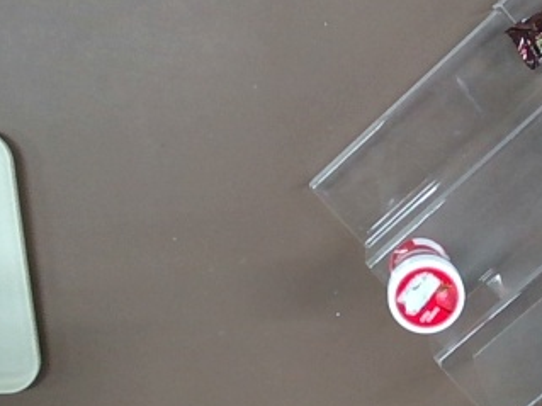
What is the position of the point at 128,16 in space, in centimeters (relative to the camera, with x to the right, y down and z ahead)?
(-12.5, -16.7, 63.2)

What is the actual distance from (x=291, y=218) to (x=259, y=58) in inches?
5.88

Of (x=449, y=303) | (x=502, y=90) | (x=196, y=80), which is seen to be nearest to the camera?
(x=449, y=303)

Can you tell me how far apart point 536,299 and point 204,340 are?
31.9 centimetres

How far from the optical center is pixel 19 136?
2.191 feet

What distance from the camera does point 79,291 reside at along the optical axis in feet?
2.244

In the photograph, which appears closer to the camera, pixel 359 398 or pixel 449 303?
pixel 449 303

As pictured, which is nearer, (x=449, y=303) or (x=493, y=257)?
(x=449, y=303)

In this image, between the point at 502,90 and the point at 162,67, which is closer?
the point at 502,90

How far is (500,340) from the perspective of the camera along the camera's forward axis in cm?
58.6

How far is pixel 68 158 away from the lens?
0.665 meters

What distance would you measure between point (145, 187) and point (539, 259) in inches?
14.77

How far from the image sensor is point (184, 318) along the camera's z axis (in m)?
0.671

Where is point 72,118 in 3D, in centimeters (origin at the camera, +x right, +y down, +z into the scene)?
(-18.0, -7.8, 65.8)

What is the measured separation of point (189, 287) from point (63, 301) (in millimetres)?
122

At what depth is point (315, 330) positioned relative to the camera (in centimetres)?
64.9

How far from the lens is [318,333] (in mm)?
649

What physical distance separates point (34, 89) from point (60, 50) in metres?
0.043

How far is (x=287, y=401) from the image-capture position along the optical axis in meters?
0.666

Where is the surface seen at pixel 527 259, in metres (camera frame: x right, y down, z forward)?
(0.239, 0.053, 0.604)

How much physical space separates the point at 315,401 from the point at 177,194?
24.1cm

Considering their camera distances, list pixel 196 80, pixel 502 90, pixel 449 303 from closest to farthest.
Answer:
pixel 449 303, pixel 502 90, pixel 196 80

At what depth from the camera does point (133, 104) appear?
646 millimetres
